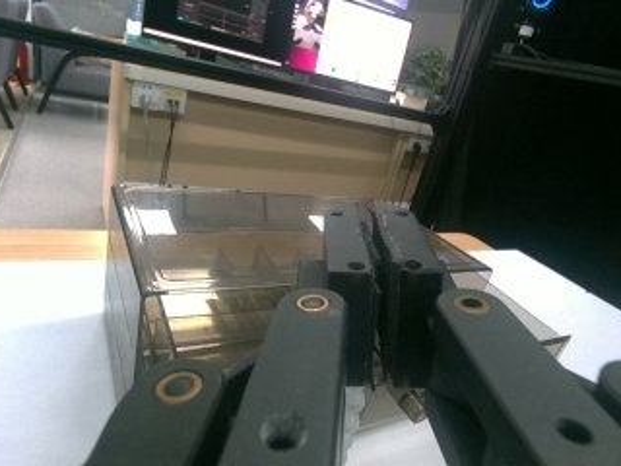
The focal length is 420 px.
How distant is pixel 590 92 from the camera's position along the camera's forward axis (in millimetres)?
1151

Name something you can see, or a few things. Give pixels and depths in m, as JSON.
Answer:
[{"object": "box", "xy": [202, 253], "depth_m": 0.227}]

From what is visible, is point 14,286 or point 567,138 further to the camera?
point 567,138

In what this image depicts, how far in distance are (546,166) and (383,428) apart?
1.25m

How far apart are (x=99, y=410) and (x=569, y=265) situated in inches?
50.57

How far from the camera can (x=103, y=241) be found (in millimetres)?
447

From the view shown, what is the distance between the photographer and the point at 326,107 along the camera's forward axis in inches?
62.13

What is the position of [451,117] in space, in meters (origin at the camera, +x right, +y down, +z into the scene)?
(0.495, -0.406, 1.465)

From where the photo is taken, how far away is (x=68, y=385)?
0.828ft

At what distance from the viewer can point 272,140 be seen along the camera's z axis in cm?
159.0

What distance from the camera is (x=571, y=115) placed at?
3.950 ft

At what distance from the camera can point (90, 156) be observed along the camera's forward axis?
2.55 m

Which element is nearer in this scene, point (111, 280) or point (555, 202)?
point (111, 280)

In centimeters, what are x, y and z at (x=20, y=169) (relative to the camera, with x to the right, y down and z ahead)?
(-145.4, -31.7, 213.9)

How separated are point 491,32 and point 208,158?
1.04 meters

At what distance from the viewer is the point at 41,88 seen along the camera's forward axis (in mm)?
3417

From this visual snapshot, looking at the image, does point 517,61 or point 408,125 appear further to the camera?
point 408,125

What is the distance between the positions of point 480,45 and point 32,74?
3535mm
